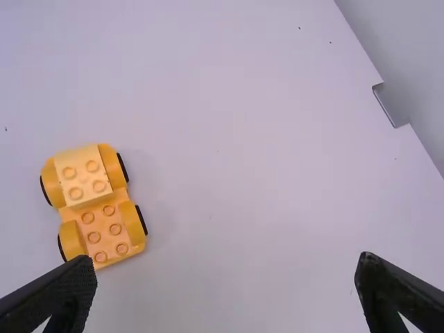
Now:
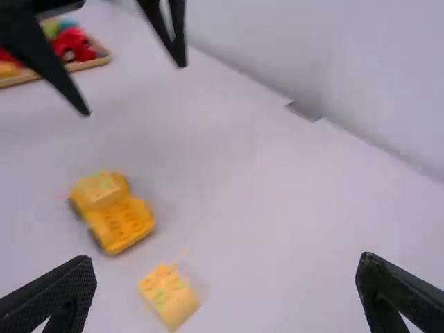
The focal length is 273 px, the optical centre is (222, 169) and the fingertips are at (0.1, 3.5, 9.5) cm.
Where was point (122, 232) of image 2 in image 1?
[102, 251]
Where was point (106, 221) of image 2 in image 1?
[82, 230]
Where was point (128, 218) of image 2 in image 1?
[114, 231]
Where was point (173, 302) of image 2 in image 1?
out of view
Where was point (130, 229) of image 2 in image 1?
[114, 249]
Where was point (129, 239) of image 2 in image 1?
[108, 263]
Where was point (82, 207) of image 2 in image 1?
[53, 201]
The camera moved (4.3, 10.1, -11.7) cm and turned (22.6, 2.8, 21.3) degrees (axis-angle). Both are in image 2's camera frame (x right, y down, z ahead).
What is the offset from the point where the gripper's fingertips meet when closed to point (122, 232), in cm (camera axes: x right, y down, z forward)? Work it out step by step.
In image 1: (102, 251)
Lens distortion: small
Without the rotation = (102, 251) rotated by (-22.6, -2.8, -21.3) degrees = (123, 453)
Shift in y = 453 - 232 = 221 px
Pixels from centre = 453 - 169 = 284 px
Depth = (focal length * move down - pixels from centre * move ahead) / shift = (273 * 10.1 - 284 * (-11.7)) / 221 = (2757.3 - (-3322.8)) / 221 = 6080.1 / 221 = 27.5 cm
Right of the camera = (x - centre x) * depth / focal length = (122 - 222) * 27.5 / 273 = -10.1 cm
Down from the camera = (y - centre y) * depth / focal length = (232 - 169) * 27.5 / 273 = 6.3 cm
Offset = (right, down, depth) - fingertips = (-10.1, 6.3, 27.5) - (0.1, 3.5, 9.5) = (-10.2, 2.8, 18.0) cm
Between the fingers? no
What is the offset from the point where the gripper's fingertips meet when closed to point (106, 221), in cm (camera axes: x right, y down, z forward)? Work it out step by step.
In image 1: (82, 230)
Lens distortion: small
Without the rotation = (82, 230) rotated by (-22.6, -2.8, -21.3) degrees = (92, 432)
Shift in y = 432 - 221 = 211 px
Pixels from centre = 432 - 169 = 263 px
Depth = (focal length * move down - pixels from centre * move ahead) / shift = (273 * 10.1 - 263 * (-11.7)) / 211 = (2757.3 - (-3077.1)) / 211 = 5834.4 / 211 = 27.7 cm
Right of the camera = (x - centre x) * depth / focal length = (106 - 222) * 27.7 / 273 = -11.8 cm
Down from the camera = (y - centre y) * depth / focal length = (221 - 169) * 27.7 / 273 = 5.3 cm
Offset = (right, down, depth) - fingertips = (-11.8, 5.3, 27.7) - (0.1, 3.5, 9.5) = (-11.9, 1.8, 18.2) cm
Between the fingers? no
